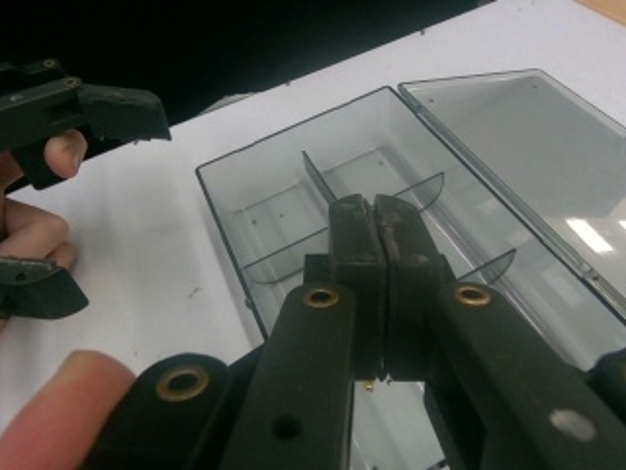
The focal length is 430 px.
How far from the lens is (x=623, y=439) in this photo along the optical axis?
45mm

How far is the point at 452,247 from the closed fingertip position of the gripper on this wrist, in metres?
0.130

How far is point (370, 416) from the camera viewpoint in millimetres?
188

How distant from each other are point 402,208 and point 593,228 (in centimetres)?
16.7

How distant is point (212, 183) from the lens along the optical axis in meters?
0.243

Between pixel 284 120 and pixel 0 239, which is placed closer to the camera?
pixel 0 239

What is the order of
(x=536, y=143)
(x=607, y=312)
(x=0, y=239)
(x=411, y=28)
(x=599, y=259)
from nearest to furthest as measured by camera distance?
(x=607, y=312), (x=599, y=259), (x=0, y=239), (x=536, y=143), (x=411, y=28)

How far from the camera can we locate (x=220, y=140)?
32.0 cm

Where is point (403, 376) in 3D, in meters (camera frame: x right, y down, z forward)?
(0.018, 0.028, 0.083)

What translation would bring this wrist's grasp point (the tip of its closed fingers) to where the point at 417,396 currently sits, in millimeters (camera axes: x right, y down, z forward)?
(32, 66, 77)

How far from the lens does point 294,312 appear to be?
73 mm

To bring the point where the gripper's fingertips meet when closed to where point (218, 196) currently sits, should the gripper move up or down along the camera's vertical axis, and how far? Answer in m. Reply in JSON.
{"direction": "up", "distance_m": 0.028}

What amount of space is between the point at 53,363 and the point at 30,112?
12.9 centimetres

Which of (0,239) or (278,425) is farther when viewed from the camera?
(0,239)

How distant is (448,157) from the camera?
0.220 m

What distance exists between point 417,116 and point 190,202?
0.156 meters

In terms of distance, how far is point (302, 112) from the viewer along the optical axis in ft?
1.060

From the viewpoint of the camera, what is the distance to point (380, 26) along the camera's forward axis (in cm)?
38.0

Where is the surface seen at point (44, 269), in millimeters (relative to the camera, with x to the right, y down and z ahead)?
(-86, 11, 140)

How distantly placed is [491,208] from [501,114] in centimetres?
11.3

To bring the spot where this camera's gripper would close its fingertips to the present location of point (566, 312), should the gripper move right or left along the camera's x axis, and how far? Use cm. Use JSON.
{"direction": "right", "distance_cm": 9.7}

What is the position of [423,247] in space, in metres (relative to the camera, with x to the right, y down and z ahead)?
(0.023, 0.003, 0.089)

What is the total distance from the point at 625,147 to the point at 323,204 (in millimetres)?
187

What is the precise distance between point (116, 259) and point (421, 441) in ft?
0.670

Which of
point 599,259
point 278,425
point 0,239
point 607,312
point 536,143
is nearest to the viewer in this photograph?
point 278,425

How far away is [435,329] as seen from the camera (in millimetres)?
73

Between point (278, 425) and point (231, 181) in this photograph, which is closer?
point (278, 425)
